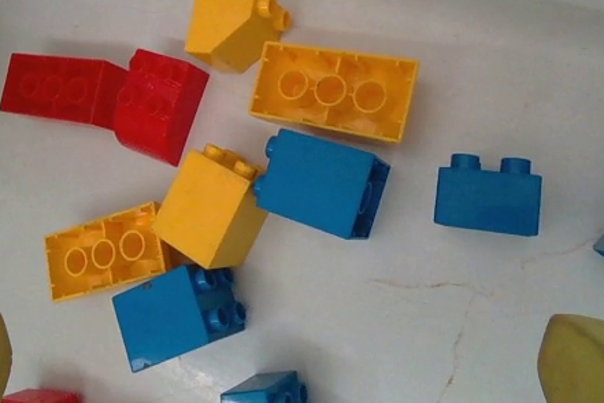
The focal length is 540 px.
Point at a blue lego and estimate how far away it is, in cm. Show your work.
Location: (175, 315)
Endpoints: (121, 334), (235, 290)
Size in the image = √((235 - 121)² + (334 - 290)²) = 122 px
Physical size ≈ 5.0 cm
Depth = focal length · physical size / size in the image = 540 · 5.0 / 122 = 22.1 cm
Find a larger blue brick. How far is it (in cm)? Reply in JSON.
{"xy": [323, 180], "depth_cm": 19.6}
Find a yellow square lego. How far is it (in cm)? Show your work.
Location: (208, 209)
Endpoints: (189, 260), (240, 157)
Size in the image = √((240 - 189)² + (260 - 157)²) = 115 px
Physical size ≈ 4.5 cm
Depth = focal length · physical size / size in the image = 540 · 4.5 / 115 = 21.1 cm
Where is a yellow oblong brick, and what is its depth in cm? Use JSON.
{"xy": [334, 89], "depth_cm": 21.2}
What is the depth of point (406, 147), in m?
0.217
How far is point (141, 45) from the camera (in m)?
0.278
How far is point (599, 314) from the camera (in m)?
0.182
